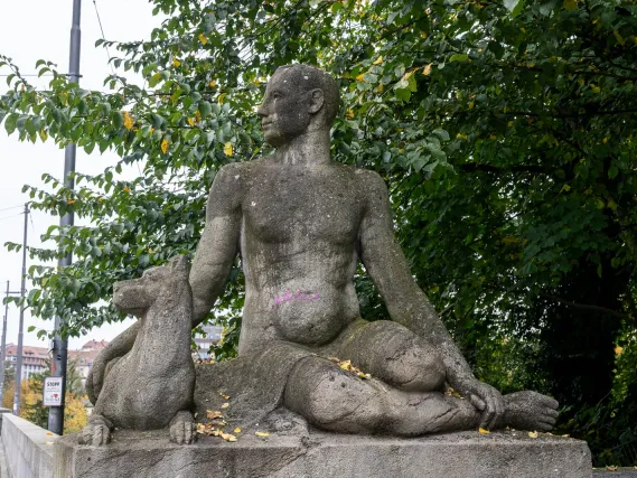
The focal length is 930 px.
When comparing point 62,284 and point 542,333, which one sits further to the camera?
point 542,333

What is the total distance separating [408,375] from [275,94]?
69.9 inches

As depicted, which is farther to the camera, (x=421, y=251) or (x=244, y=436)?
(x=421, y=251)

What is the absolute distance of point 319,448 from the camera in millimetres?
3992

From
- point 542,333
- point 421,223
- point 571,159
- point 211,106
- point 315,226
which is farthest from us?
point 542,333

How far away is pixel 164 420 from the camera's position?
4135mm

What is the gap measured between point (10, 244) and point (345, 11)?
5.91 meters

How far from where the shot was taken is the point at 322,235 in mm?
4855

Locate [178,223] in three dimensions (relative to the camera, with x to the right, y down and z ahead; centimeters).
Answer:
(-157, -18, 1036)

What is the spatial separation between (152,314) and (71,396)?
44328mm

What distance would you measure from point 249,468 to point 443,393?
3.41 ft

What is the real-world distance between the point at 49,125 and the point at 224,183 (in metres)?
3.92

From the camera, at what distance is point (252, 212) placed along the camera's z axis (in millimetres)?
4900

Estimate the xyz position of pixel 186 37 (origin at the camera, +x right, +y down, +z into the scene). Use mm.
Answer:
(-1557, -2375, 10911)

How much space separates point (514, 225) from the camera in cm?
1184

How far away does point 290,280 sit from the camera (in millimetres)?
4829

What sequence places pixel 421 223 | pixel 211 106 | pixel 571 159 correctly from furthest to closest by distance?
pixel 421 223, pixel 571 159, pixel 211 106

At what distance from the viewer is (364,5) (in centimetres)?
1460

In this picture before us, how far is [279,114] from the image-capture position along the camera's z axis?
5.01 metres

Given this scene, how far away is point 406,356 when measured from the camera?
4.21 meters

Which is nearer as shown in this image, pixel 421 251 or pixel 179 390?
pixel 179 390

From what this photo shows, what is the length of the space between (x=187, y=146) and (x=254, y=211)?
13.3 ft

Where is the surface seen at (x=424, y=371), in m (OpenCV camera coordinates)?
(0.48, 0.60, 4.19)
